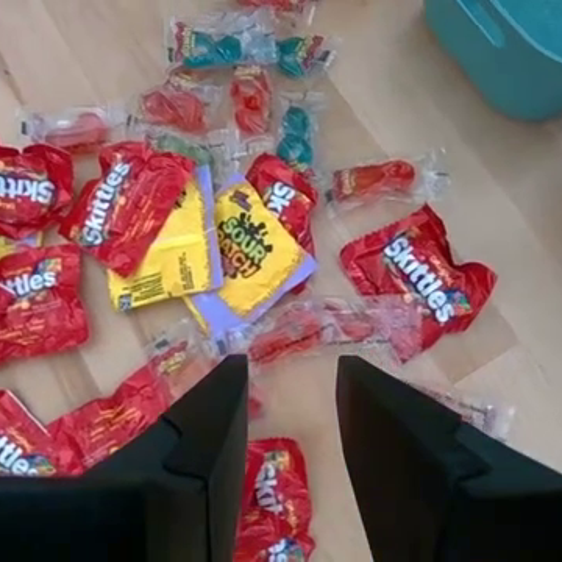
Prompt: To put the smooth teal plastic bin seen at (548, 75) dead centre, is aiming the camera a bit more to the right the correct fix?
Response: yes

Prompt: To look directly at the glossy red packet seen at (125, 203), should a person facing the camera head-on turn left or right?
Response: right

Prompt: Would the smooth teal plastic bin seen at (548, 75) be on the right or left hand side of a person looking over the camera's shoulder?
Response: right

